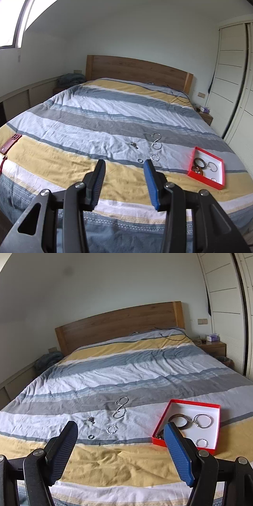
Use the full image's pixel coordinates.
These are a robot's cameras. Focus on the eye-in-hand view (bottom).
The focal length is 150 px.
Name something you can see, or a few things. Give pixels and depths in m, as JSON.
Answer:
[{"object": "bed", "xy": [141, 460], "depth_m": 0.387}]

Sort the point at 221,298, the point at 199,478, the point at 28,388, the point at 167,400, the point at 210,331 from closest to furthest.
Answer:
the point at 199,478 → the point at 167,400 → the point at 28,388 → the point at 221,298 → the point at 210,331

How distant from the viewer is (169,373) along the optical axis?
86.8cm

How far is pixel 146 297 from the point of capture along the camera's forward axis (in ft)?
5.87

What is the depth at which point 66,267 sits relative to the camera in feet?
5.30

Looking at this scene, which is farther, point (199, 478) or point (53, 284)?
point (53, 284)

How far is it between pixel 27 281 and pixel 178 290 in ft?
7.90

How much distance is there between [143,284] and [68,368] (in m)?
1.50

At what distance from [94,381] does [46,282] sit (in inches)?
78.76

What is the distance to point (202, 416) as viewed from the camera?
0.49 meters

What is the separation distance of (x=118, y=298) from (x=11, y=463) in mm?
2112

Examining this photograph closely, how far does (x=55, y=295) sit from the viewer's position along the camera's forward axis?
179.3cm

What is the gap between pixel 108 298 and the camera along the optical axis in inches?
71.52

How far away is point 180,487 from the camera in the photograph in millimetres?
273

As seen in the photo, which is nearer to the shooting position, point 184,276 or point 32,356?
point 184,276

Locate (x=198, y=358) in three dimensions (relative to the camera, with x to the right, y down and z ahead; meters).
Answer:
(0.559, -0.163, 1.031)

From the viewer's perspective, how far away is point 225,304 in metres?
1.34

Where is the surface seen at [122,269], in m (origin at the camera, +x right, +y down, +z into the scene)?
(-0.036, -1.544, 1.642)
